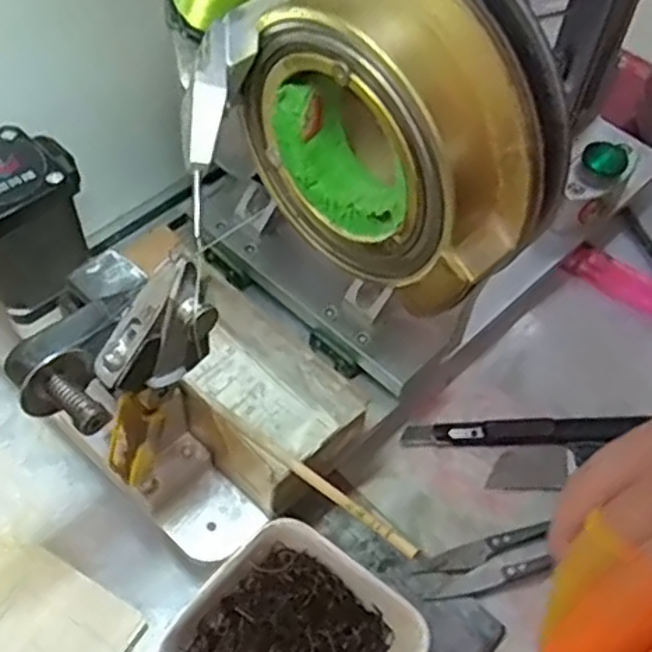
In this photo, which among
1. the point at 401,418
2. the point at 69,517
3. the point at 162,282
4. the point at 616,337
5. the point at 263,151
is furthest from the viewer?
the point at 616,337

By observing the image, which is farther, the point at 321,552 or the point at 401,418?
the point at 401,418

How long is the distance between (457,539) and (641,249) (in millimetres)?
209

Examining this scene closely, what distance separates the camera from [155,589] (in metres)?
0.319

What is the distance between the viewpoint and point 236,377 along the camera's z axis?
1.175ft

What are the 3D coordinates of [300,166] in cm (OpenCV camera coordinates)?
(-0.9, -5.5, 28.5)

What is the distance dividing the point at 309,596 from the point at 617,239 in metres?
0.276

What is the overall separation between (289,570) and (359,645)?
39mm

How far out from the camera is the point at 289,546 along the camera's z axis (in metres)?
0.314

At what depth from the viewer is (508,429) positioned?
36.5 centimetres

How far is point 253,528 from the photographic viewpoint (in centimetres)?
31.5

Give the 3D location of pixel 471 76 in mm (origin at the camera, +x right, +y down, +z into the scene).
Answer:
(41, -70, 232)

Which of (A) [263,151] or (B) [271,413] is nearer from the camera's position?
(A) [263,151]

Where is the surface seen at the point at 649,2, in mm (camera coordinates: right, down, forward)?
(236, -233, 602)

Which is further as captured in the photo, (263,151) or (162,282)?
(263,151)

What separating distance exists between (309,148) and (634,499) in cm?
16.4

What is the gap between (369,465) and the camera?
0.361m

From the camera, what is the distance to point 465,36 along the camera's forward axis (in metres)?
0.227

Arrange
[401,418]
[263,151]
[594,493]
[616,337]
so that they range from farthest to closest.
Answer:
[616,337]
[401,418]
[263,151]
[594,493]

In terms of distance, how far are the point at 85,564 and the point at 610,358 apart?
0.269 meters

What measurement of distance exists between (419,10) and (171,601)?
0.235 metres

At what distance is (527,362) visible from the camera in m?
0.398

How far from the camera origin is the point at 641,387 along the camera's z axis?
15.50 inches
